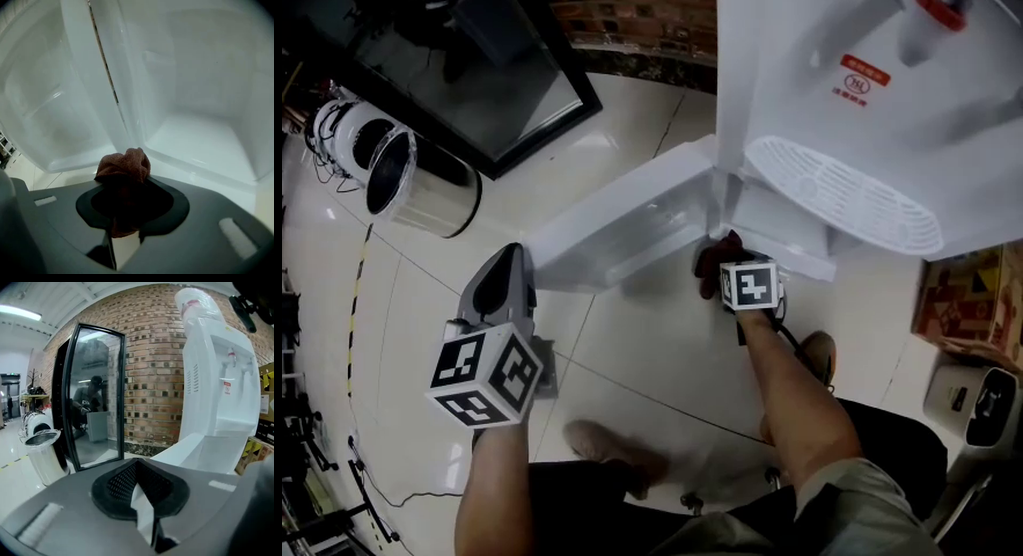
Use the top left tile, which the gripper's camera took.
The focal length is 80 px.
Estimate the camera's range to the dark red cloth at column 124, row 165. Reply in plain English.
It's about 0.086 m away.
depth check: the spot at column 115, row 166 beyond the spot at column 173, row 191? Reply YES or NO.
YES
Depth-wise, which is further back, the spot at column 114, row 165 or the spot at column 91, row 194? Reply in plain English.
Probably the spot at column 114, row 165.
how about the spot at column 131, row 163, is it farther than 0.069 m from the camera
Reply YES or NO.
YES
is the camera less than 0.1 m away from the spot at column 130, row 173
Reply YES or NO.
YES
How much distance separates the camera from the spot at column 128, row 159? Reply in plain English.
About 0.091 m from the camera.
